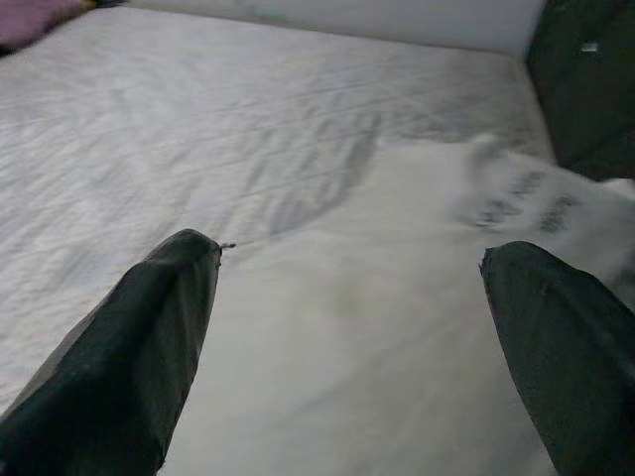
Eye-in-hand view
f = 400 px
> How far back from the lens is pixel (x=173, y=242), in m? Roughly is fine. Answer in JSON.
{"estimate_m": 0.09}
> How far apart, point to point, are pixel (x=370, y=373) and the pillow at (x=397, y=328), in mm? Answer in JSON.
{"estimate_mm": 38}
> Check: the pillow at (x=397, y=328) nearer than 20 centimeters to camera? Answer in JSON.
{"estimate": false}
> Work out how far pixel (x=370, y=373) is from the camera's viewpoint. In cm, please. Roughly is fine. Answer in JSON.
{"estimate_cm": 26}
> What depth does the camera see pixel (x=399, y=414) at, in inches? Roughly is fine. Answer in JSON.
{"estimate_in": 10}
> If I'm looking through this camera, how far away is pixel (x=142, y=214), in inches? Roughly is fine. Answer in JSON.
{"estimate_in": 24}
